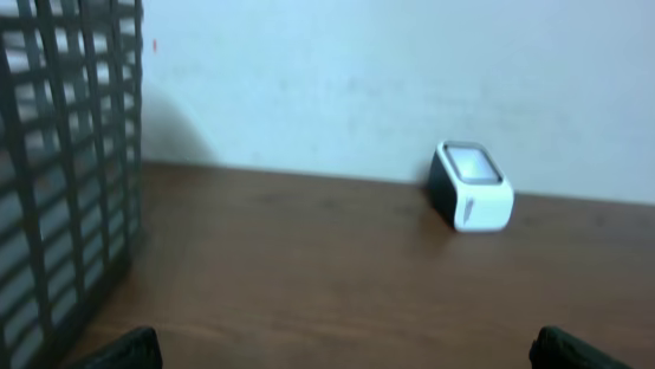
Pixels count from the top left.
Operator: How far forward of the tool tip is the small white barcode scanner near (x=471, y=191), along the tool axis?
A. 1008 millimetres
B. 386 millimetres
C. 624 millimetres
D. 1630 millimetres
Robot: B
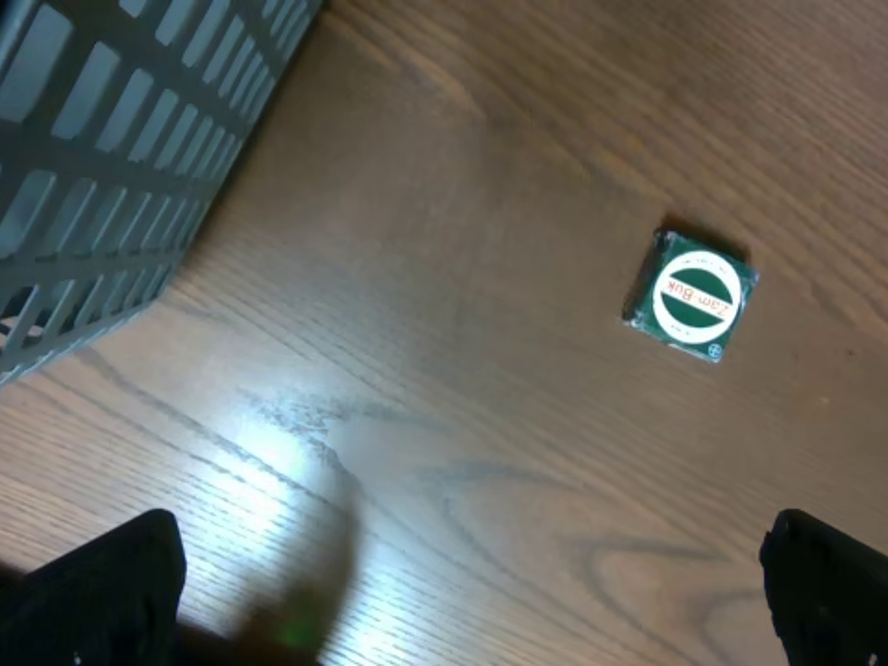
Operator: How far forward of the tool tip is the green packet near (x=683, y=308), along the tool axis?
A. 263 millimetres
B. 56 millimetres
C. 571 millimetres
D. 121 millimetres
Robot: A
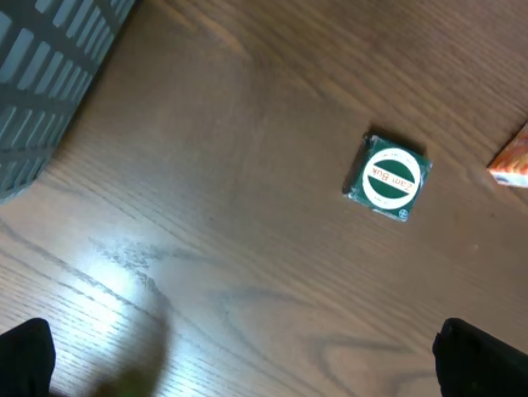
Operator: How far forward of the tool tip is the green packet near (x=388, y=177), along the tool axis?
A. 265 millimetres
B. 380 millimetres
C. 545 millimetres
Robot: A
